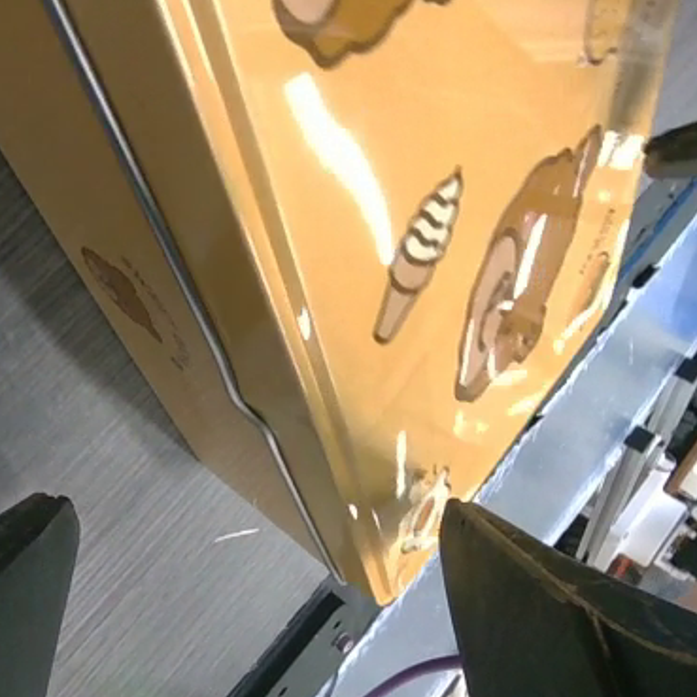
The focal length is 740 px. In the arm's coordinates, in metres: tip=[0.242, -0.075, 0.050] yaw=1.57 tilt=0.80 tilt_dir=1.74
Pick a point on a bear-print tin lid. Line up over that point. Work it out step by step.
Bear-print tin lid: pixel (441, 118)
Spot straight below the gripper: (127, 412)
Offset right in the image ≈ 0.013 m
Offset up in the image ≈ 0.080 m
Image right, in the arm's axes = (cos(yaw), sin(yaw)) = (cos(1.57), sin(1.57)) = (0.001, 1.000)
Image up, in the arm's axes = (-sin(yaw), cos(yaw)) = (-1.000, 0.001)
Move = offset right * image right + offset up * image up = 0.013 * (0.001, 1.000) + 0.080 * (-1.000, 0.001) = (-0.080, 0.013) m
Goal = tip + move = (0.242, -0.075) + (-0.080, 0.013) = (0.162, -0.062) m
Length of the move = sqrt((-0.080)^2 + 0.013^2) = 0.081 m
Lined up before the move (within 0.02 m)? 0.081 >= 0.02, so no
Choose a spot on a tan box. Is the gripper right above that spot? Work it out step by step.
Tan box: pixel (335, 187)
Spot straight below the gripper: (127, 412)
Offset right in the image ≈ -0.006 m, ignoring height (the point only appears right of the landing spot because of the viewpoint)
Offset up in the image ≈ 0.077 m
Image right, in the arm's axes = (cos(yaw), sin(yaw)) = (cos(1.57), sin(1.57)) = (0.001, 1.000)
Image up, in the arm's axes = (-sin(yaw), cos(yaw)) = (-1.000, 0.001)
Move = offset right * image right + offset up * image up = -0.006 * (0.001, 1.000) + 0.077 * (-1.000, 0.001) = (-0.077, -0.006) m
Goal = tip + move = (0.242, -0.075) + (-0.077, -0.006) = (0.165, -0.081) m
Length of the move = sqrt((-0.077)^2 + (-0.006)^2) = 0.077 m
Lined up (within 0.02 m)? 0.077 >= 0.02, so no
